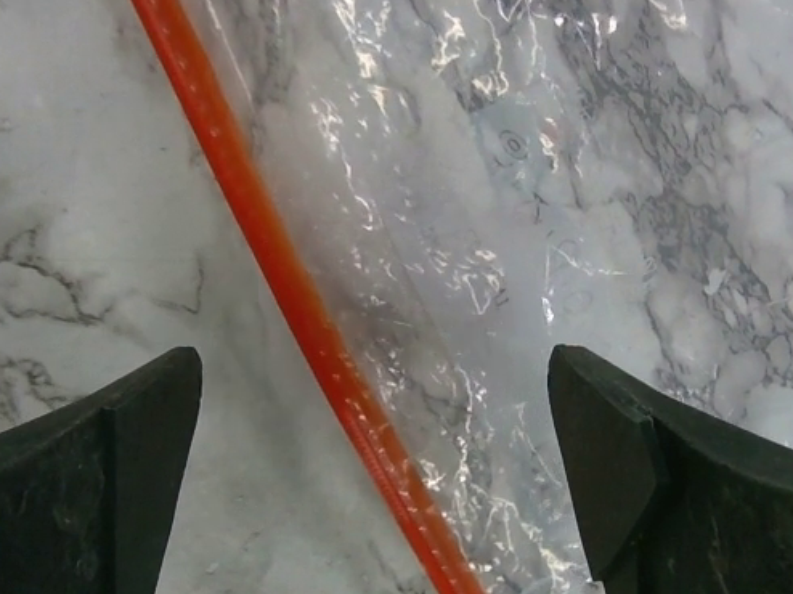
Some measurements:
Query: aligned with the orange zipper strip within 3 cm?
Result: No.
Query: distance from camera to the orange zipper strip?
Result: 18.5 cm.
